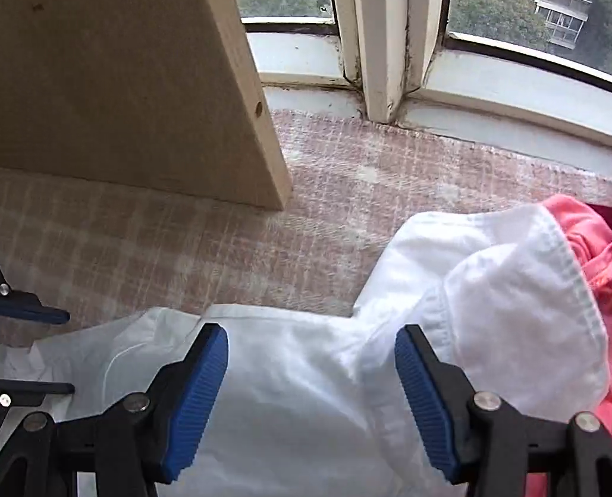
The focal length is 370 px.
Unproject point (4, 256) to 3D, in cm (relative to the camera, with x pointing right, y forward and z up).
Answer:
(-25.3, 23.0, -0.9)

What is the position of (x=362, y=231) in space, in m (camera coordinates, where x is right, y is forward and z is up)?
(0.032, 0.207, 0.010)

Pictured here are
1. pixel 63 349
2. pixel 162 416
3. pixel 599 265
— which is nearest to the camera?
pixel 162 416

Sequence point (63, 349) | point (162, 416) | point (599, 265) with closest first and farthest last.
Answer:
1. point (162, 416)
2. point (599, 265)
3. point (63, 349)

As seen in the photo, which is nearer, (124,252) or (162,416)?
(162,416)

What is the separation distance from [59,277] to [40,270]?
0.02m

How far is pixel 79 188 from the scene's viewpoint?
23.5cm

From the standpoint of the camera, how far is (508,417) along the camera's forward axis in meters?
0.06

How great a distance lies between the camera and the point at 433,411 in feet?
0.24

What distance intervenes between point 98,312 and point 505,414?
22.3 cm

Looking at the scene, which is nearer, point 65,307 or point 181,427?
point 181,427

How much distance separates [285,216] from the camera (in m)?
0.22

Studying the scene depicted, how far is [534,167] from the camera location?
19.9 centimetres

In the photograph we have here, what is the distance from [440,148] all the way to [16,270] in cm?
32.6

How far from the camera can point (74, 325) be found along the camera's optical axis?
0.20 m

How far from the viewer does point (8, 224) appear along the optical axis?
0.788ft

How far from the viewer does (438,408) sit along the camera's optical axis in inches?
2.77

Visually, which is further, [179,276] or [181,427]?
[179,276]

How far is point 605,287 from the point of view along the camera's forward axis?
134 mm

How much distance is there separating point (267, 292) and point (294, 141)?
0.327ft

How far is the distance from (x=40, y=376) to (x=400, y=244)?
24.3 centimetres

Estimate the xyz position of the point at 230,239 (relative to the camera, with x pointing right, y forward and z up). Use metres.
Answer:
(-0.045, 0.215, 0.005)

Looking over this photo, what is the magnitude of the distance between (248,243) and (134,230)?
7.9cm
